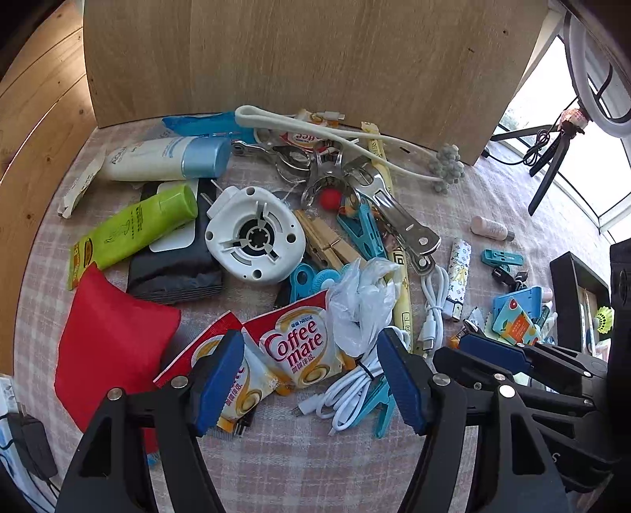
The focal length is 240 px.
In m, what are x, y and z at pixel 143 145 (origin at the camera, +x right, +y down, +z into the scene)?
(-0.146, -0.107, 0.153)

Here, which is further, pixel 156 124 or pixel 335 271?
pixel 156 124

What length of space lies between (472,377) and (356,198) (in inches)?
5.47

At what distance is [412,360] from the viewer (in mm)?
84

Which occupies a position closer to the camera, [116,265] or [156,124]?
[116,265]

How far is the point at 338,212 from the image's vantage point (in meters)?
0.194

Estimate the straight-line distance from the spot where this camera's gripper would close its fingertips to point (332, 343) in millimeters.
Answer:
20

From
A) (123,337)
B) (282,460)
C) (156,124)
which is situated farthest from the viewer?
(156,124)

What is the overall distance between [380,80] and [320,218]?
17.1cm

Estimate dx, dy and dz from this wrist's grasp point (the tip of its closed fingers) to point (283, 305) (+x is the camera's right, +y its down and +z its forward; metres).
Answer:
(-0.018, -0.010, 0.029)

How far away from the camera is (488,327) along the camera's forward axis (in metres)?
0.184

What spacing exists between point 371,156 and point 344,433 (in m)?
0.233

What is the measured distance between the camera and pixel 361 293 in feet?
0.459

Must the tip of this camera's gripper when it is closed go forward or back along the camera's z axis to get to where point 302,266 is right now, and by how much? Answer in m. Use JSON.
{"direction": "forward", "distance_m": 0.030}

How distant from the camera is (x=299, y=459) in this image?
0.129 m

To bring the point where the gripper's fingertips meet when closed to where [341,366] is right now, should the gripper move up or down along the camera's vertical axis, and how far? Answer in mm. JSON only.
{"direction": "down", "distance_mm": 25}

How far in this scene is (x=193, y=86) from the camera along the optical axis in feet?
0.618

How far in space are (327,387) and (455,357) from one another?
0.280ft

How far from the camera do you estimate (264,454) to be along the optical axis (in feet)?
0.415

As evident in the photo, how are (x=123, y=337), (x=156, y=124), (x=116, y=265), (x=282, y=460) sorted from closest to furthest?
(x=123, y=337) < (x=282, y=460) < (x=116, y=265) < (x=156, y=124)

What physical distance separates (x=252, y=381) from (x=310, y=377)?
35 mm

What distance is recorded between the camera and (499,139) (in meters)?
0.296

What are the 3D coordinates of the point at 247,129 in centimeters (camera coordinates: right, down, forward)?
(-6.5, -13.9, 20.9)

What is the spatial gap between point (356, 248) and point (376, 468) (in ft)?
0.574

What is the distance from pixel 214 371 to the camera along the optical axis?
0.273 feet

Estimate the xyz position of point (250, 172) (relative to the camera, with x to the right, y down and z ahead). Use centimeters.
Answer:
(-5.5, -8.5, 19.9)

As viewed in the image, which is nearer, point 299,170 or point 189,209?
point 189,209
